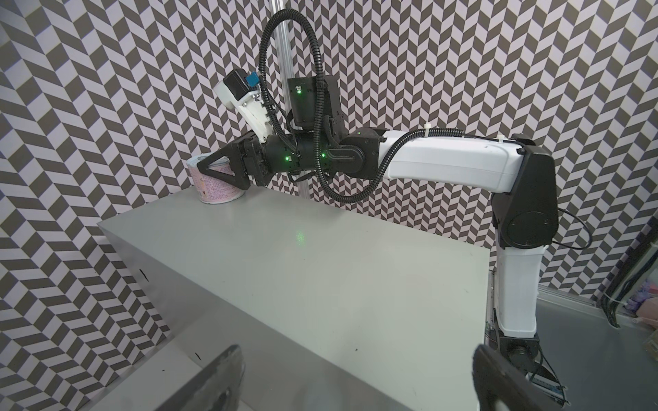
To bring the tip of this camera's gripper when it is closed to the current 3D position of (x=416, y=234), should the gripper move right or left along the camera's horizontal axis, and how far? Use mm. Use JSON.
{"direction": "right", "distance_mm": 90}

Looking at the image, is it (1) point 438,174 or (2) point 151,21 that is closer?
(1) point 438,174

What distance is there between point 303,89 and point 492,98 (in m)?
0.507

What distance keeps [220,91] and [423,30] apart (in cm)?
51.7

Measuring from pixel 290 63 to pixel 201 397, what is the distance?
2.866ft

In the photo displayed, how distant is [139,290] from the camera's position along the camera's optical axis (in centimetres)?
52.3

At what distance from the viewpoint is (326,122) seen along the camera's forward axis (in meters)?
0.337

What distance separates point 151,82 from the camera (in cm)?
46.5

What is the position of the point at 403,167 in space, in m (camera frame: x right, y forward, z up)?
(0.073, 0.326, 0.074)

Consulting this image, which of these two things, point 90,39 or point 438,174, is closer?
point 438,174

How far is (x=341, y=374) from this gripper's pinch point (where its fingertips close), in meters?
0.113

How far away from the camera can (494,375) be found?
75 mm

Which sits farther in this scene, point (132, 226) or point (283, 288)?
point (132, 226)

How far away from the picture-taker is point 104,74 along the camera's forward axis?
406 millimetres

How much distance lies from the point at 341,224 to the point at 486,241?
612mm

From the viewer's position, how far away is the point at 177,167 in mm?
539

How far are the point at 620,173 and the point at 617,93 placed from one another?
17.5 centimetres

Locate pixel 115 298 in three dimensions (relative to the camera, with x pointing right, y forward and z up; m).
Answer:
(-0.507, 0.486, -0.148)

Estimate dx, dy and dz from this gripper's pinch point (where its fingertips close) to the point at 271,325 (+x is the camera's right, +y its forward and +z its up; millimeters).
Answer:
(-75, 118, -38)

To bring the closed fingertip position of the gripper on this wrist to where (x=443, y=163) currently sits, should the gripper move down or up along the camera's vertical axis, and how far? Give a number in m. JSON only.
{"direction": "up", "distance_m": 0.127}

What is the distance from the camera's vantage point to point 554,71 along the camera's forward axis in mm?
512

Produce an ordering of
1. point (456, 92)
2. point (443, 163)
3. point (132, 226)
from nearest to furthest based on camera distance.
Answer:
point (443, 163)
point (132, 226)
point (456, 92)

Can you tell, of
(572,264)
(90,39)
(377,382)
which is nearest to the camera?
(377,382)

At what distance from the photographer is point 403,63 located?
62.2 centimetres

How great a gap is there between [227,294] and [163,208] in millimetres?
250

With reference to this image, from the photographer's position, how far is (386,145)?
12.71 inches

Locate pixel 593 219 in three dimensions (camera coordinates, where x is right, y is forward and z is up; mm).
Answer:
(639, 608, 16)
